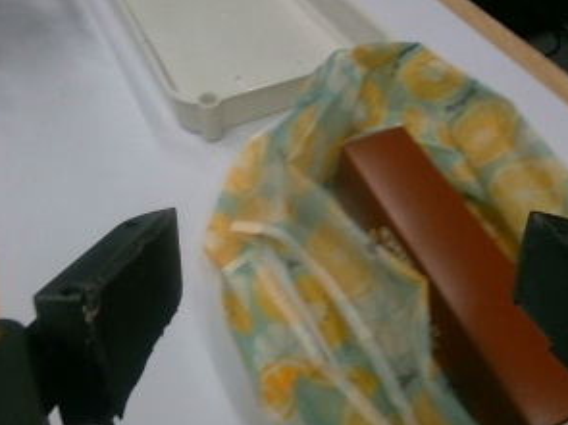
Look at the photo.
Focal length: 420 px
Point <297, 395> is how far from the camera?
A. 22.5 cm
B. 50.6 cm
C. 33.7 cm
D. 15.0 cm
A

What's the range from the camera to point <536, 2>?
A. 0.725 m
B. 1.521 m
B

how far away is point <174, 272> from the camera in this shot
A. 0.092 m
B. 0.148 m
A

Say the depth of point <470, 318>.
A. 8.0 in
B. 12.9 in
A

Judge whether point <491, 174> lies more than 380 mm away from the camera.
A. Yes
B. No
B

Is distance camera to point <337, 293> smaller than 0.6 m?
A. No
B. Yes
B

